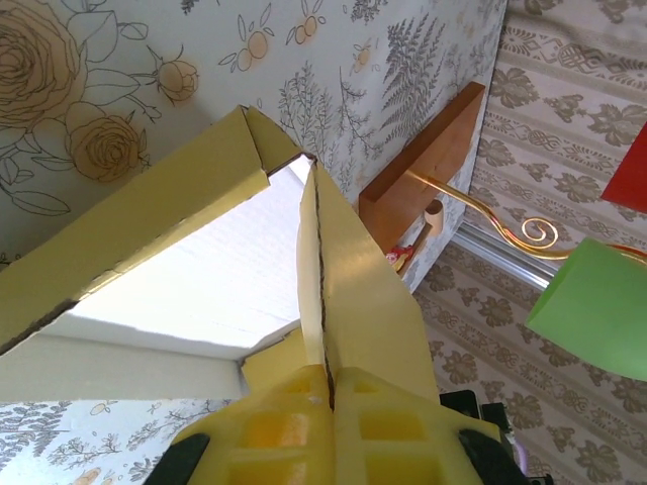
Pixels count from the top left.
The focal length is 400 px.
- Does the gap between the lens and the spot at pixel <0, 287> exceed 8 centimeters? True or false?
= True.
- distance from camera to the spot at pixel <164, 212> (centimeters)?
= 10.8
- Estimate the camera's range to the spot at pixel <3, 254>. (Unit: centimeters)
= 14.1
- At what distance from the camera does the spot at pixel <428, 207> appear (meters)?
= 0.541
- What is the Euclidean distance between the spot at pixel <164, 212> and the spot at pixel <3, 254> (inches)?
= 3.2
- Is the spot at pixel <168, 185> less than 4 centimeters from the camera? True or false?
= False.
